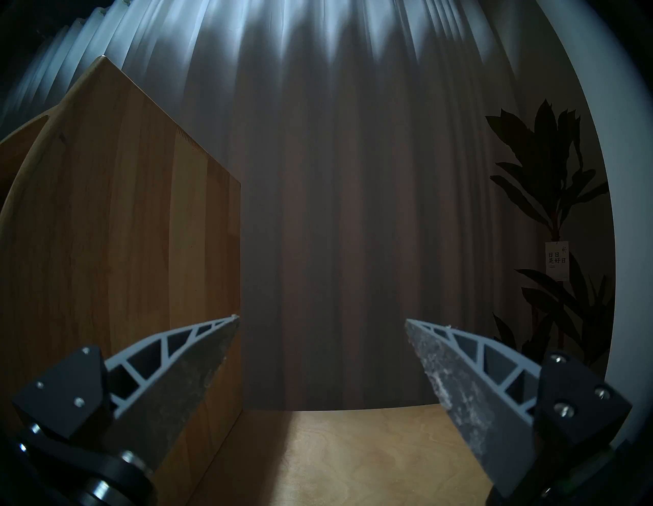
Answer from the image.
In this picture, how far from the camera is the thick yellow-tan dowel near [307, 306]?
thick yellow-tan dowel not visible
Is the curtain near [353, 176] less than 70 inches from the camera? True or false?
true
